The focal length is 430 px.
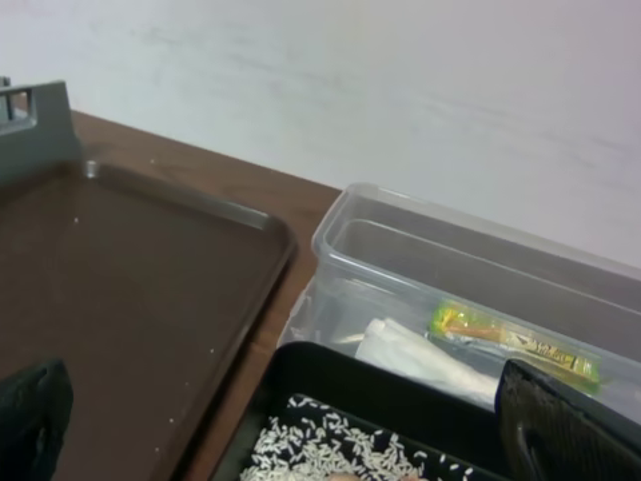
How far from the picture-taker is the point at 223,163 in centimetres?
61.2

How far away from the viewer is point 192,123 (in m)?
0.634

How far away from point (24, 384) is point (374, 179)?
0.561 m

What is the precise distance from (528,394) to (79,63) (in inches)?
29.44

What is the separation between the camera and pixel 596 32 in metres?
0.487

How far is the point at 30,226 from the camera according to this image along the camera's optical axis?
381 millimetres

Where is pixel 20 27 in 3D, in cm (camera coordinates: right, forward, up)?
(-46.8, 62.6, 33.4)

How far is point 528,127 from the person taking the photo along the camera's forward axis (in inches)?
21.31

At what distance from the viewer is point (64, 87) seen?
46.3 centimetres

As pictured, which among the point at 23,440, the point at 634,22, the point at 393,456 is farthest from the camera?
the point at 634,22

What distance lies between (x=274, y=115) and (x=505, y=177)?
12.34 inches

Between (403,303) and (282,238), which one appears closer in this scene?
(403,303)

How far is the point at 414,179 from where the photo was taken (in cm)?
59.9

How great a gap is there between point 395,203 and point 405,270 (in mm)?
61

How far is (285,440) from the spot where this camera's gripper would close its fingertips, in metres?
0.195

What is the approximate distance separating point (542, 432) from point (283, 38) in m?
0.566

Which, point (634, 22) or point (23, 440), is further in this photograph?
point (634, 22)

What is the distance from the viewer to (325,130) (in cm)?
59.6

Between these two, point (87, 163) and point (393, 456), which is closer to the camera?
point (393, 456)

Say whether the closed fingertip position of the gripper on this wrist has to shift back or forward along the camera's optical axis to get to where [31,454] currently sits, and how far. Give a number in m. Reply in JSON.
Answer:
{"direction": "back", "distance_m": 0.017}

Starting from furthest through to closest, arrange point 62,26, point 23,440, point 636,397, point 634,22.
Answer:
point 62,26 → point 634,22 → point 636,397 → point 23,440

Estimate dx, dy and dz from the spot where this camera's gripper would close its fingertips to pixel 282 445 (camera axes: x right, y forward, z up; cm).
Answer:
(-1.4, 16.9, -9.1)

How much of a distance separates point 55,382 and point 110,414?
0.195 metres

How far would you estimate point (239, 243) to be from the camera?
17.37 inches

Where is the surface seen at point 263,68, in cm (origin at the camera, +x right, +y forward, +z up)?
(-7.7, 57.7, 23.2)

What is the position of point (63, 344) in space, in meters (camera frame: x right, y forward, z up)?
(-0.178, 0.282, -0.072)

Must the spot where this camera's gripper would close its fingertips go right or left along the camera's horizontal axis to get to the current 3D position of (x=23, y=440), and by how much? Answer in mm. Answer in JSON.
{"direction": "left", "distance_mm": 45}
